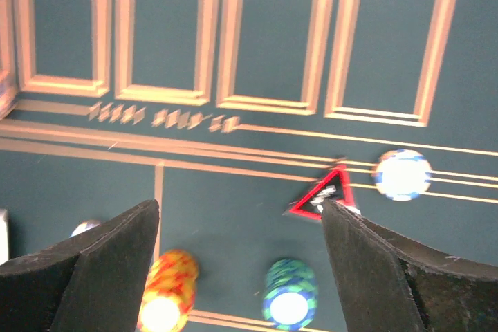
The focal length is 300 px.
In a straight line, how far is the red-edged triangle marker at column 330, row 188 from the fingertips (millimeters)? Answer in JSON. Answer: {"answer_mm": 132}
